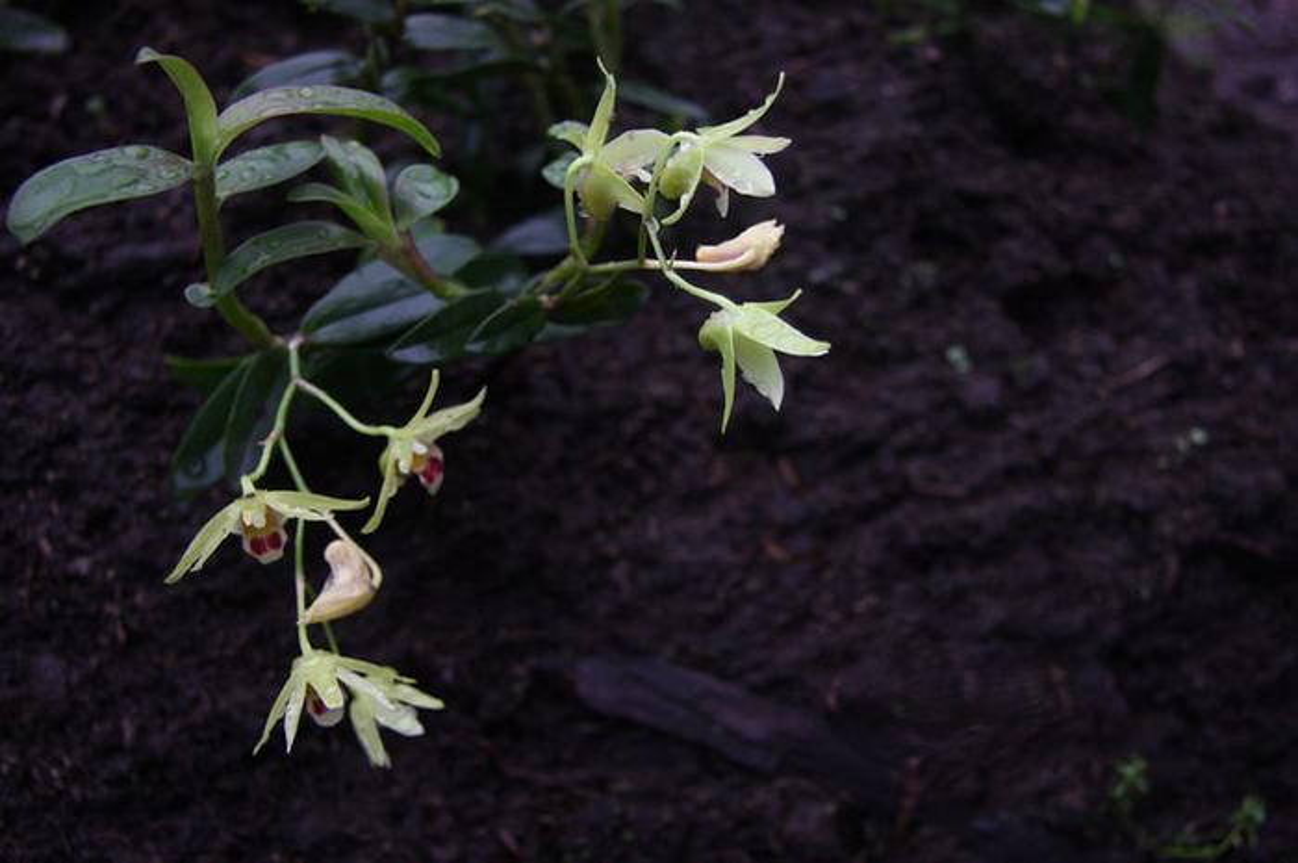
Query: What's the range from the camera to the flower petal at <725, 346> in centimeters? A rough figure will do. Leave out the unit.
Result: 35
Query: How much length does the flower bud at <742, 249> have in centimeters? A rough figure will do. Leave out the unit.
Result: 2
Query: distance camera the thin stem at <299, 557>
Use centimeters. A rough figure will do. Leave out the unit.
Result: 37
